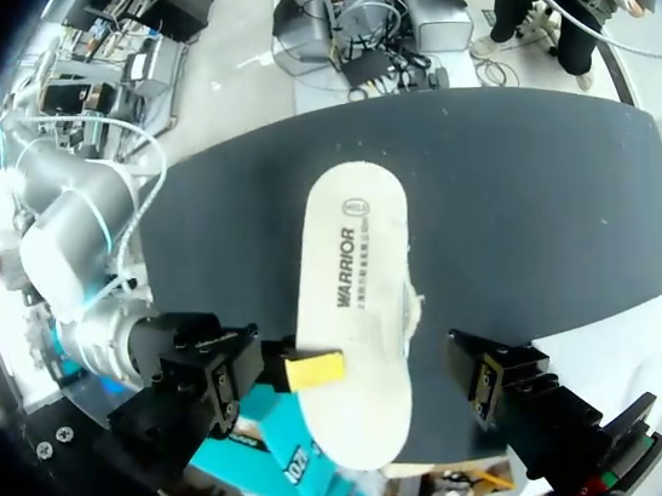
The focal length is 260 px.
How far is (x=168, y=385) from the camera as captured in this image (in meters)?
0.059

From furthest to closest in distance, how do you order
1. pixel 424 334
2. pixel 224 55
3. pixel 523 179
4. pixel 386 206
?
pixel 224 55 → pixel 424 334 → pixel 523 179 → pixel 386 206

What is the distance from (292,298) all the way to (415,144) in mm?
285

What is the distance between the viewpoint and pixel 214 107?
1236mm

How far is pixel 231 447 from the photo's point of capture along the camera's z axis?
460 mm

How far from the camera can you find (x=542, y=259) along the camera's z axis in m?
0.263

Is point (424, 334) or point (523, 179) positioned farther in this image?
point (424, 334)

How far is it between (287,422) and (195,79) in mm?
1889

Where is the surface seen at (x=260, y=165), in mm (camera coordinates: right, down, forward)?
(-111, -128, 374)

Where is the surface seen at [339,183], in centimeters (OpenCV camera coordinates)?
(0.5, -4.1, 16.0)

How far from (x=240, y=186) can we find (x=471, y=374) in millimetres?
402

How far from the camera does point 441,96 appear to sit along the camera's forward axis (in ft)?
0.905

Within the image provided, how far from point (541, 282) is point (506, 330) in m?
0.087

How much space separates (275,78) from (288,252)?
1.155 meters

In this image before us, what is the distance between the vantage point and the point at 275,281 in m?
0.394

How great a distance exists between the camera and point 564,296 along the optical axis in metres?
0.254

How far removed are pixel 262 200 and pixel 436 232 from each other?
0.258 metres

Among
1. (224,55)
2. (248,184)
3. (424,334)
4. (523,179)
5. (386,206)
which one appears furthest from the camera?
(224,55)

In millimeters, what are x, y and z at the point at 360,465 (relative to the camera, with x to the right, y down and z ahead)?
(20, 188, 161)

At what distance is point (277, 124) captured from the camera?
35.6 centimetres

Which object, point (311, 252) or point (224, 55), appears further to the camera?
point (224, 55)

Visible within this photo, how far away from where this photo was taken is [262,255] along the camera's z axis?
395mm

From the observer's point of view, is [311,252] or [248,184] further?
[248,184]
